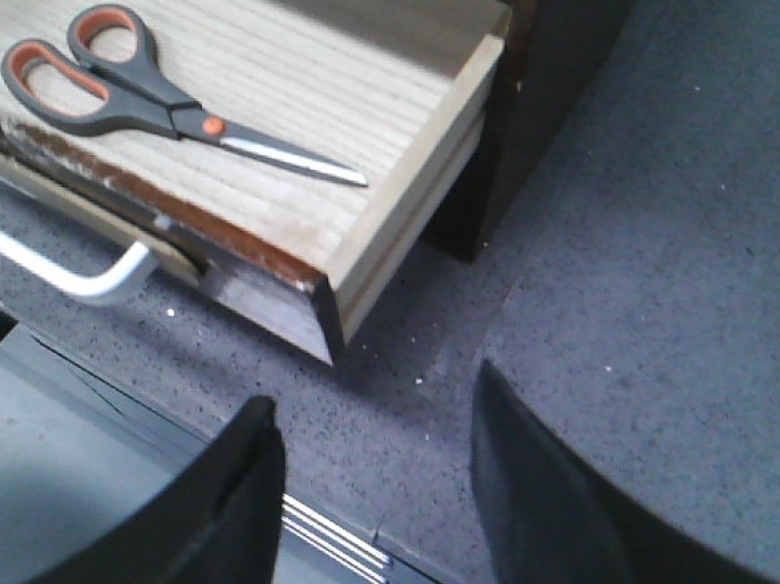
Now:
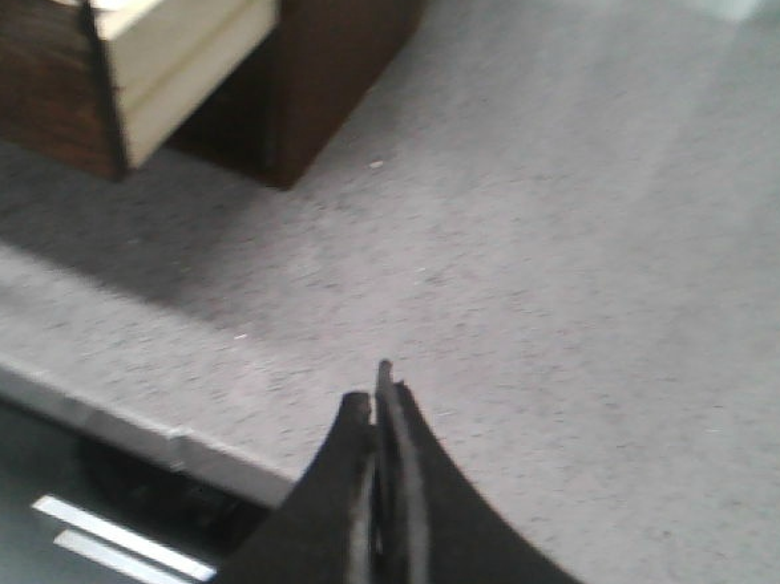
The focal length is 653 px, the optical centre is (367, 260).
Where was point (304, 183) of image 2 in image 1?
[488, 255]
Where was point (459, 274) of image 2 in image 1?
[650, 375]
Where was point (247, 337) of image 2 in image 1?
[435, 438]
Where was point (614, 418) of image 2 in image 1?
out of view
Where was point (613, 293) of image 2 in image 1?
out of view
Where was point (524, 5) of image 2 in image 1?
out of view
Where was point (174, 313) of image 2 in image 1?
[368, 405]
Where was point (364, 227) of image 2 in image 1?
[551, 312]
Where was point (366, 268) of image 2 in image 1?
[551, 363]
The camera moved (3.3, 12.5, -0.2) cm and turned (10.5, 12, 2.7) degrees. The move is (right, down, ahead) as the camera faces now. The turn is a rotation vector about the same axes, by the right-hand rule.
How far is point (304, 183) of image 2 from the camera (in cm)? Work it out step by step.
Same point in image 1: (488, 255)
Lens distortion: small
With the camera's turn undone = (488, 255) rotated by (-10.5, -12, -2.7) degrees = (353, 373)
Shift in y = 373 − 183 = 190 px
Pixels from centre = 373 − 260 = 113 px
Depth = (focal length × move down − pixels from centre × move ahead) ÷ shift = (653 × 12.5 − 113 × (-0.2)) ÷ 190 = (8162.5 − (-22.6)) ÷ 190 = 8185.1 ÷ 190 = 43.1 cm
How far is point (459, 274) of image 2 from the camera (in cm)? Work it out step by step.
Same point in image 1: (650, 375)
Lens distortion: small
With the camera's turn undone = (650, 375) rotated by (-10.5, -12, -2.7) degrees = (516, 482)
Shift in y = 482 − 274 = 208 px
Pixels from centre = 482 − 260 = 222 px
Depth = (focal length × move down − pixels from centre × move ahead) ÷ shift = (653 × 12.5 − 222 × (-0.2)) ÷ 208 = (8162.5 − (-44.4)) ÷ 208 = 8206.9 ÷ 208 = 39.5 cm
